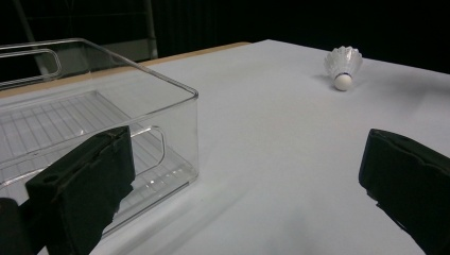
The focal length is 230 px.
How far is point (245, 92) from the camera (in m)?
0.37
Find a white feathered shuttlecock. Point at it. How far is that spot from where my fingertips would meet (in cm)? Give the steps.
Where the fingertips would meet: at (244, 143), depth: about 11.4 cm
White feathered shuttlecock: at (342, 66), depth: about 39.2 cm
Ahead = object depth - fingertip depth = 39.2 - 11.4 = 27.8 cm
Right of the fingertips: about 19.1 cm
Down from the fingertips: about -11.2 cm
Total distance = sqrt(ahead^2 + right^2 + down^2) = sqrt(27.8^2 + 19.1^2 + (-11.2)^2) = 35.5 cm
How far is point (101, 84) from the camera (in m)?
0.32
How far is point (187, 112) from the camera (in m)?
0.16
